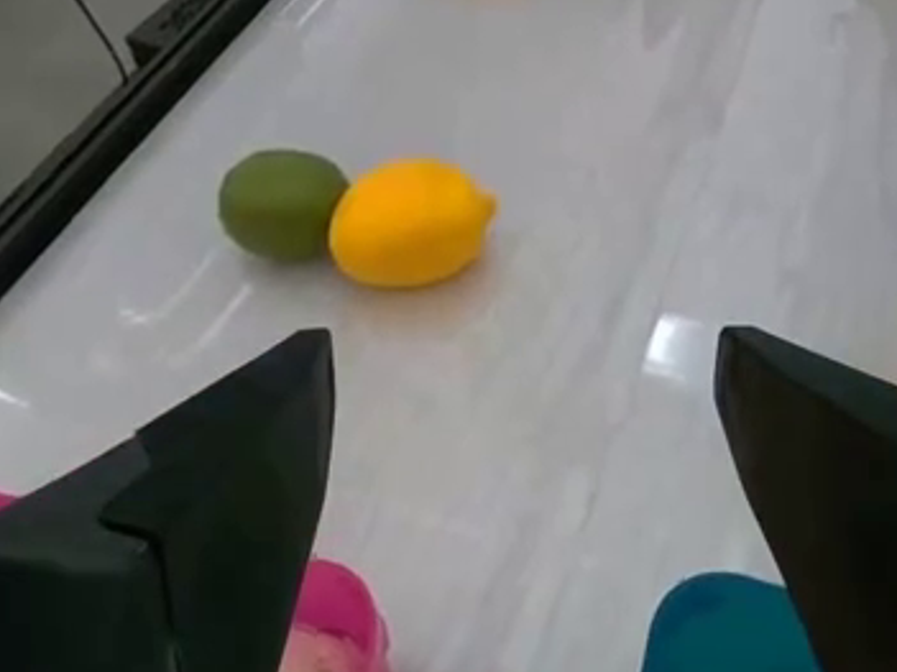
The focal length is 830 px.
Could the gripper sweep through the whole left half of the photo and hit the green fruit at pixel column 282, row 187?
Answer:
yes
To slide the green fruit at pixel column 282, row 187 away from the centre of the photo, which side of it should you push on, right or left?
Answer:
right
